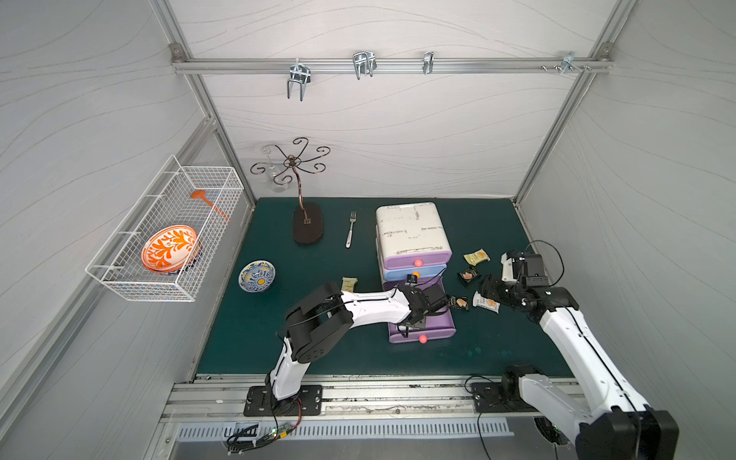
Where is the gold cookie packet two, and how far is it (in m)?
(474, 258), 1.029 m
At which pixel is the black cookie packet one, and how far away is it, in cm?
(465, 278), 98.0 cm
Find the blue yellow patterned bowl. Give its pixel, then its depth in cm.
(257, 276), 97.6 cm
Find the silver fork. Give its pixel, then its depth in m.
(352, 217), 1.171 m
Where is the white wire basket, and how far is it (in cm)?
(182, 229), 64.7 cm
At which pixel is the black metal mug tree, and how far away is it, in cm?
(307, 221), 113.2 cm
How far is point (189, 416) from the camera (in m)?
0.73
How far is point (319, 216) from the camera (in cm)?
114.2
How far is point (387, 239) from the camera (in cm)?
82.4
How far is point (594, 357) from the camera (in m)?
0.46
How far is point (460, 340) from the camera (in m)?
0.84
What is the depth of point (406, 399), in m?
0.76
